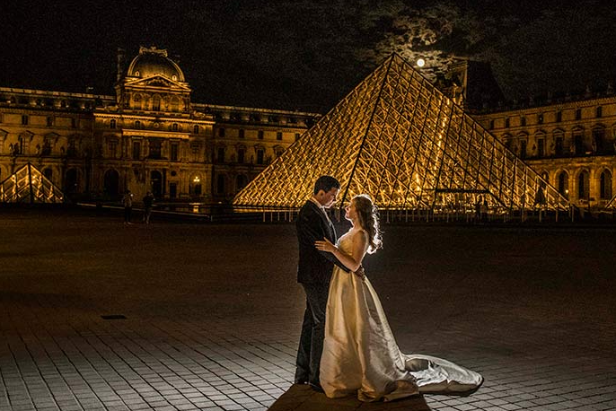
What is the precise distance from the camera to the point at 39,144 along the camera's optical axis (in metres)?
68.4

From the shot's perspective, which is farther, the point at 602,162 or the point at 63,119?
the point at 63,119

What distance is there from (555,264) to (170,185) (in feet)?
201

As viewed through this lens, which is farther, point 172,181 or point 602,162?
point 172,181

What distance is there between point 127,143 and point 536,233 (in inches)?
2025

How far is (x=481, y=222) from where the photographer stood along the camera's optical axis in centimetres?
3175

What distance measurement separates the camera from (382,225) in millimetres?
28024

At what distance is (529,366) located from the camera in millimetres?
5589

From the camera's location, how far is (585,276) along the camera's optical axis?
37.6ft

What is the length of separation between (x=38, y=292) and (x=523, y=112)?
62.6 metres

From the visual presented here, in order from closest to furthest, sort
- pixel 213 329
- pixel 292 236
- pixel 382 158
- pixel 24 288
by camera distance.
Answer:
pixel 213 329
pixel 24 288
pixel 292 236
pixel 382 158

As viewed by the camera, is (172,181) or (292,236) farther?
(172,181)

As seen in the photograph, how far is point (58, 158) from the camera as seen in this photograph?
68.8 metres

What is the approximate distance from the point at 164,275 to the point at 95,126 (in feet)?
199

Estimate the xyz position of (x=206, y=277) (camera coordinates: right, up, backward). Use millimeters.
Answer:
(-1447, -1025, -11108)

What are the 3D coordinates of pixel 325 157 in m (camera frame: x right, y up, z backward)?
(0.76, 2.09, -33.40)

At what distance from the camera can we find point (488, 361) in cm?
578

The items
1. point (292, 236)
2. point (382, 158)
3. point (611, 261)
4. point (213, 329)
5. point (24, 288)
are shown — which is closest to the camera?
point (213, 329)

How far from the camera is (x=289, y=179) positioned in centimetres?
3480

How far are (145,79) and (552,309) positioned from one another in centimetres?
6472

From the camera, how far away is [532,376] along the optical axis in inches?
209

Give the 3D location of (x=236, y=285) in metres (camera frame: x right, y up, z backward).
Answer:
(-0.93, -1.05, -10.21)

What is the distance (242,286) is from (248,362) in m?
4.39
